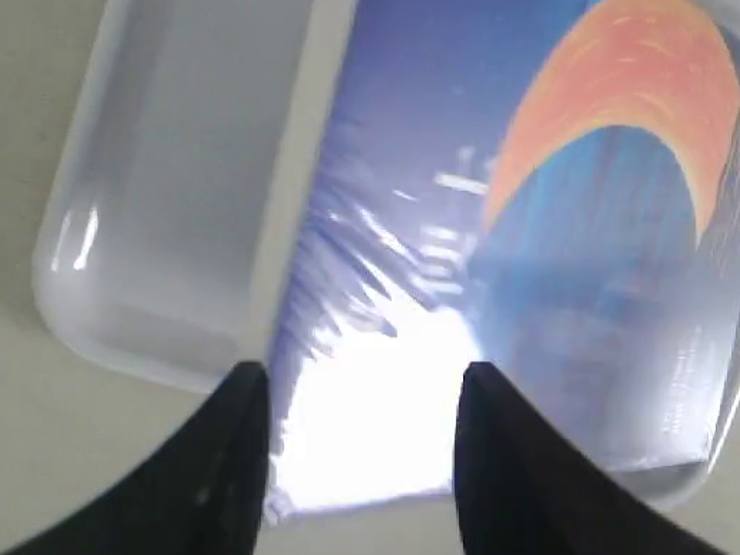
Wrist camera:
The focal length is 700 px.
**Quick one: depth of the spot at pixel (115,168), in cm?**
23.4

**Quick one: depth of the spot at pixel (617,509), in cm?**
7.8

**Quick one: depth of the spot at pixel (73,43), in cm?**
22.5

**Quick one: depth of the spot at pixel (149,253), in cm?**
24.1

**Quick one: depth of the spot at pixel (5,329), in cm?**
24.2

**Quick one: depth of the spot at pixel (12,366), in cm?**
24.5

